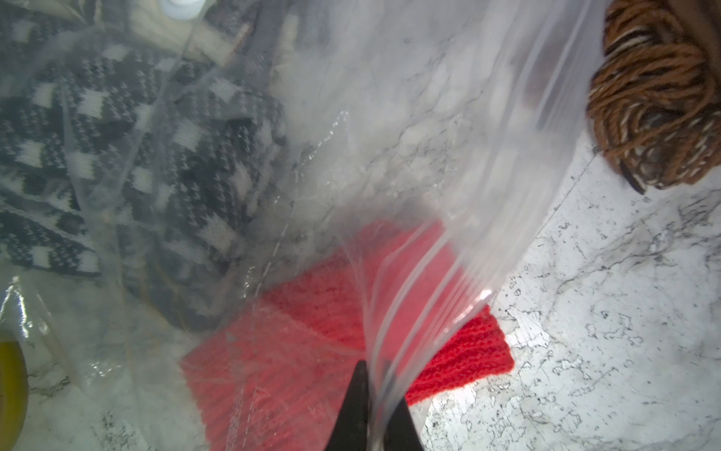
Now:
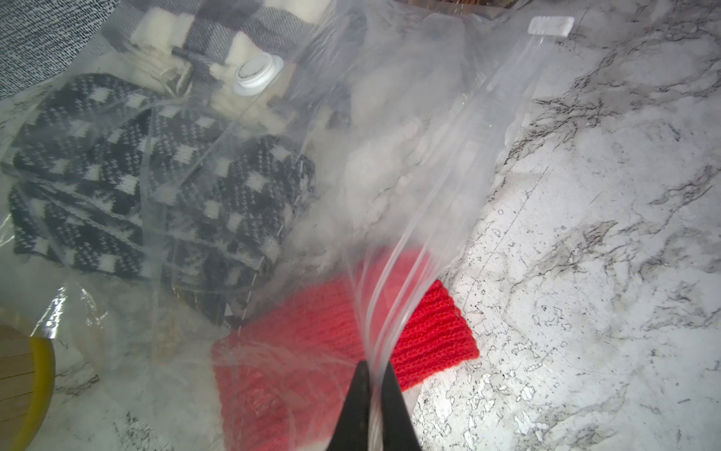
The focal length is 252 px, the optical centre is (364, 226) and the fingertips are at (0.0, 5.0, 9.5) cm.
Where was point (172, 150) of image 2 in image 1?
[75, 98]
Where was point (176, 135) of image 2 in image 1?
[78, 76]
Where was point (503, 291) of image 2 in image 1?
[547, 291]
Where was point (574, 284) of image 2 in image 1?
[655, 282]
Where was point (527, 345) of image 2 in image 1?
[576, 363]
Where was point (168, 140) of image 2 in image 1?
[68, 84]
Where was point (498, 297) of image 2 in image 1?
[539, 299]
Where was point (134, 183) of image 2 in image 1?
[38, 152]
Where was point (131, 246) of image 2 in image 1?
[61, 234]
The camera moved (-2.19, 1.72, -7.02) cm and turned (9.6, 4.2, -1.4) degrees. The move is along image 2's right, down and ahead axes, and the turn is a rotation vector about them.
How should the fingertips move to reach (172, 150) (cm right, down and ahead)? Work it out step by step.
In image 1: (75, 98)
Lens distortion: small
Corrected for the turn = (75, 98) rotated by (-9.6, -4.2, 1.4) degrees = (55, 132)
Shift in x = 55 - 172 = -117 px
Pixels from centre = 55 - 364 = -309 px
Depth = (focal length × move right - pixels from centre × move ahead) / shift = (252 × (-2.19) - (-309) × (-7.02)) / (-117) = (-551.88 - 2169.18) / (-117) = -2721.06 / (-117) = 23.3 cm
Right of the camera ≈ -17.8 cm
Down from the camera ≈ -6.6 cm
Offset = (right, down, depth) - fingertips = (-17.8, -6.6, 23.3) - (0.0, 5.0, 9.5) = (-17.8, -11.6, 13.8) cm
If I closed now, would that point be between the fingertips? no
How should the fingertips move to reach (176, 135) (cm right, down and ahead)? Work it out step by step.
In image 1: (78, 76)
Lens distortion: small
Corrected for the turn = (78, 76) rotated by (-9.6, -4.2, 1.4) degrees = (63, 112)
Shift in x = 63 - 176 = -113 px
Pixels from centre = 63 - 364 = -301 px
Depth = (focal length × move right - pixels from centre × move ahead) / shift = (252 × (-2.19) - (-301) × (-7.02)) / (-113) = (-551.88 - 2113.02) / (-113) = -2664.9 / (-113) = 23.6 cm
Right of the camera ≈ -17.6 cm
Down from the camera ≈ -8.0 cm
Offset = (right, down, depth) - fingertips = (-17.6, -8.0, 23.6) - (0.0, 5.0, 9.5) = (-17.6, -13.0, 14.1) cm
If I closed now, would that point be between the fingertips? no
